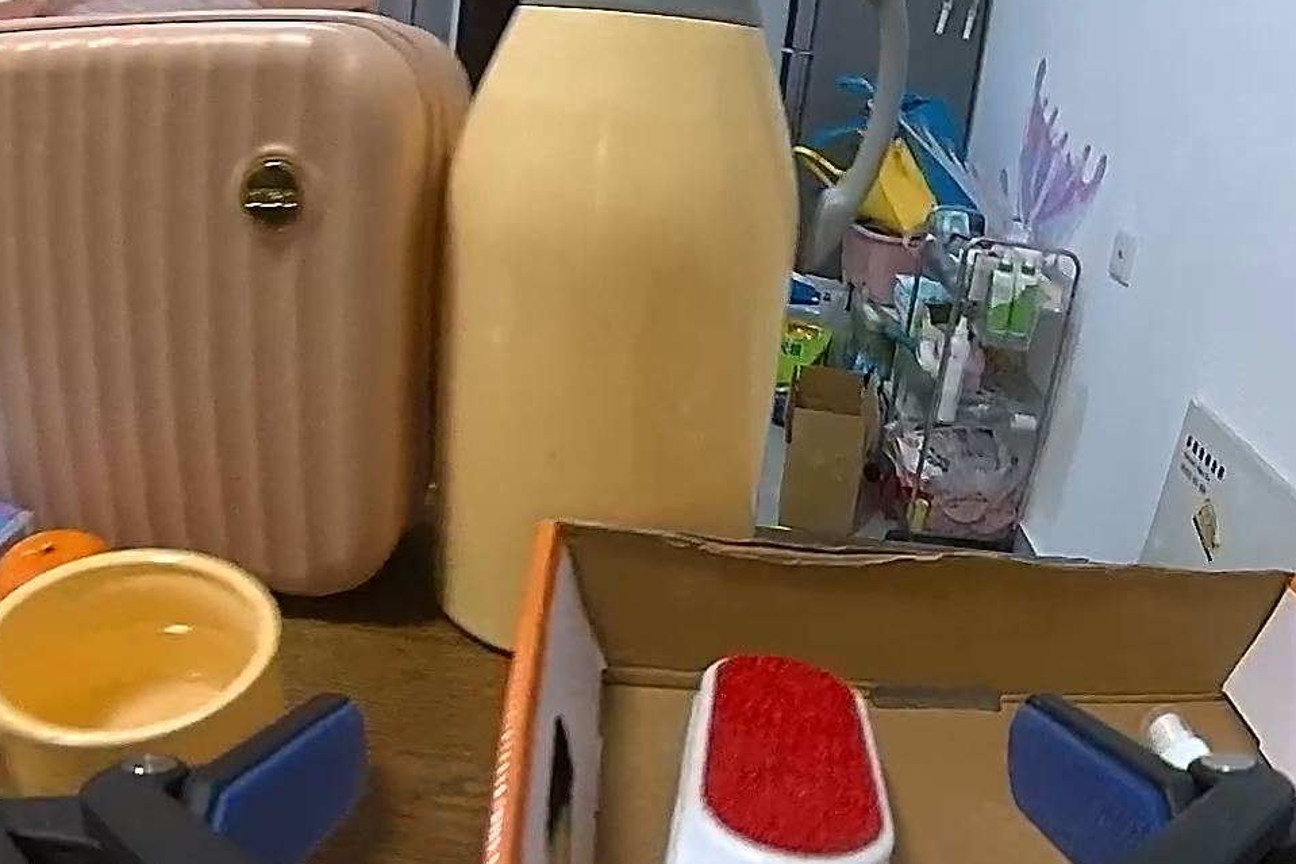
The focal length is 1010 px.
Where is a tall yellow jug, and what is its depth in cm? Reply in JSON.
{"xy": [623, 208], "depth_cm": 33.9}
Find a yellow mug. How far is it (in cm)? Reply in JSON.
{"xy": [104, 660], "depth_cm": 28.6}
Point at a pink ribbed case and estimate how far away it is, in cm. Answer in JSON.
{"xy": [60, 318], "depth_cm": 33.8}
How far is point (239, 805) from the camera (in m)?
0.10
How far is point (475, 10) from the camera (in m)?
4.26
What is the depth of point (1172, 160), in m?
1.54
